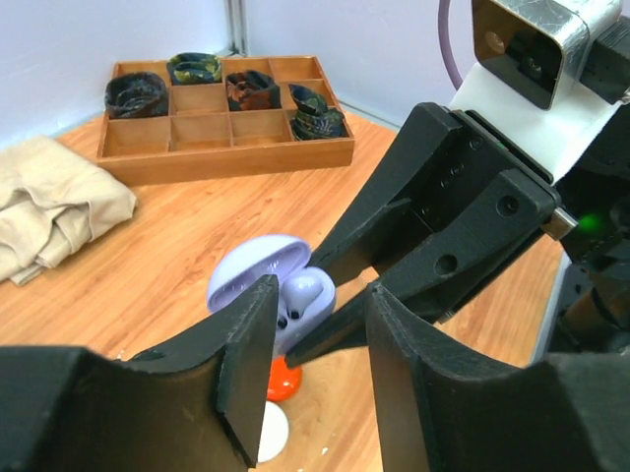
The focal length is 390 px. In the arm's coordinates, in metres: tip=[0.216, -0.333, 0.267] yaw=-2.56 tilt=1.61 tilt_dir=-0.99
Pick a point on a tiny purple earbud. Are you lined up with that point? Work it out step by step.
Tiny purple earbud: pixel (300, 290)
Where the gripper would land if it went straight down: (318, 296)
Error right in the picture ≈ -0.007 m
Error up in the picture ≈ 0.000 m
Picture right, in the arm's axes = (cos(yaw), sin(yaw)) = (cos(-2.56), sin(-2.56)) = (-0.836, -0.549)
Picture up, in the arm's axes = (-sin(yaw), cos(yaw)) = (0.549, -0.836)
Move = error right × picture right + error up × picture up = -0.007 × (-0.836, -0.549) + 0.000 × (0.549, -0.836) = (0.006, 0.004) m
Goal = tip + move = (0.216, -0.333) + (0.006, 0.004) = (0.222, -0.329) m
Distance to move = √(0.006² + 0.004²) = 0.007 m
Lined up (within 0.02 m)? 0.007 < 0.02, so yes
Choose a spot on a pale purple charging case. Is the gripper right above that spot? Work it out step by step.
Pale purple charging case: pixel (279, 255)
Where the gripper would land if it went straight down: (318, 296)
Error right in the picture ≈ -0.016 m
Error up in the picture ≈ 0.013 m
Picture right, in the arm's axes = (cos(yaw), sin(yaw)) = (cos(-2.56), sin(-2.56)) = (-0.836, -0.549)
Picture up, in the arm's axes = (-sin(yaw), cos(yaw)) = (0.549, -0.836)
Move = error right × picture right + error up × picture up = -0.016 × (-0.836, -0.549) + 0.013 × (0.549, -0.836) = (0.021, -0.002) m
Goal = tip + move = (0.216, -0.333) + (0.021, -0.002) = (0.237, -0.335) m
Distance to move = √(0.021² + (-0.002)²) = 0.021 m
Lined up (within 0.02 m)? 0.021 ≥ 0.02, so no
